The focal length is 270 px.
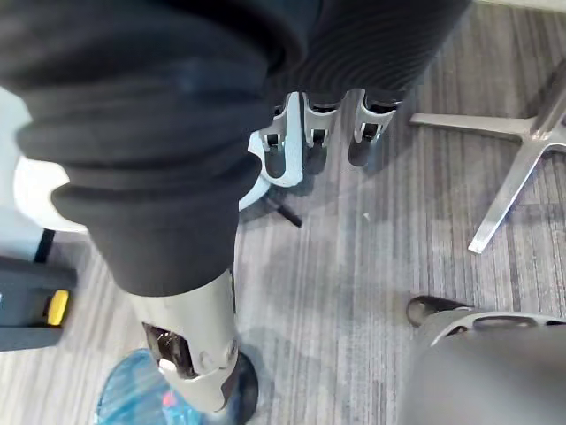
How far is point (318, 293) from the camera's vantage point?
1.986 feet

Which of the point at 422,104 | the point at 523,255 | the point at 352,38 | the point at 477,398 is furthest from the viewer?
the point at 422,104

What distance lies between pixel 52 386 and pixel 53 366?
0.070 meters

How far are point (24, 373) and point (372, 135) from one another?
5.073 feet

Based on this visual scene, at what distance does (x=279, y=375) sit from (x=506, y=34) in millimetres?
918

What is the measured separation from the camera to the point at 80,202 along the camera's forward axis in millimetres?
51

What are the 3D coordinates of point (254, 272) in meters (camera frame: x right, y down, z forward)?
(-0.064, 0.130, 0.691)

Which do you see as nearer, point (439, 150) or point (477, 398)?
point (477, 398)

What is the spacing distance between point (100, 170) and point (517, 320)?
30.0 cm

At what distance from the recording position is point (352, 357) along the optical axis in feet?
1.779

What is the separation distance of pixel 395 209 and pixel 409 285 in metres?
0.165

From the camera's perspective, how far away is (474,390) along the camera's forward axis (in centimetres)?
16.8

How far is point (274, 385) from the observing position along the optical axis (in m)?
0.588

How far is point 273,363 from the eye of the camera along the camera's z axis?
0.602 meters

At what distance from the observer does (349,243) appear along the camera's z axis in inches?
23.96

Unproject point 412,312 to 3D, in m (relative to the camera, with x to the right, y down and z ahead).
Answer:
(0.262, 0.177, 0.522)

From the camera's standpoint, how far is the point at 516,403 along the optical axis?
14.0cm

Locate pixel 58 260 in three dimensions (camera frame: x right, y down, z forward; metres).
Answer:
(-0.989, 0.172, 1.180)

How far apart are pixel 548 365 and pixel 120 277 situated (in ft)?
0.738

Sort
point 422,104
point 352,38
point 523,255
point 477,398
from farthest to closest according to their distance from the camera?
point 422,104
point 523,255
point 477,398
point 352,38

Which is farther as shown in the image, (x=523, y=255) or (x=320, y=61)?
(x=523, y=255)

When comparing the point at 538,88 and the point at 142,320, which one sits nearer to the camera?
the point at 142,320

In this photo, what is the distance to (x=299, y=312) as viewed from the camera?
24.08 inches
